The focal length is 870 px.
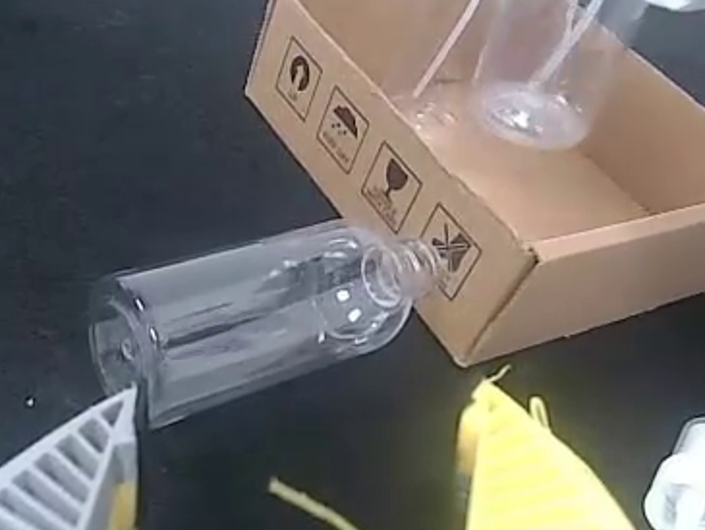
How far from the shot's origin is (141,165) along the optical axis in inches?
12.60

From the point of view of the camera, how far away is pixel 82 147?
1.034ft

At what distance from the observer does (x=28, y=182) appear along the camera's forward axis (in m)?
0.29

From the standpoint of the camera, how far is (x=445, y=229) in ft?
0.92

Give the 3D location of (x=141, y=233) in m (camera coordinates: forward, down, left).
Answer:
(0.295, -0.011, 0.072)

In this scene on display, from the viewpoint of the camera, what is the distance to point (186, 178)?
32.3 centimetres

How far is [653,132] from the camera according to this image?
38.6cm

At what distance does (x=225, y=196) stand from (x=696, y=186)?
0.19 meters

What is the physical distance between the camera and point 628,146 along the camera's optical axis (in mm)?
397

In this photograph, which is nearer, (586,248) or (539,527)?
(539,527)

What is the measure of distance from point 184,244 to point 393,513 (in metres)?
0.11

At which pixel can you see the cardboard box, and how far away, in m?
(574, 269), 0.274 m

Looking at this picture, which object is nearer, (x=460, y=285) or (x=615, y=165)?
(x=460, y=285)

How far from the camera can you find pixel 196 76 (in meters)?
0.37

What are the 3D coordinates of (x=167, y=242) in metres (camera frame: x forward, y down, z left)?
(0.295, -0.008, 0.064)

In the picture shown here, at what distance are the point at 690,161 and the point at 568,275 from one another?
0.430ft

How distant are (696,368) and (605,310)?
48mm

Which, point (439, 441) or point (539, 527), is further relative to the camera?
point (439, 441)
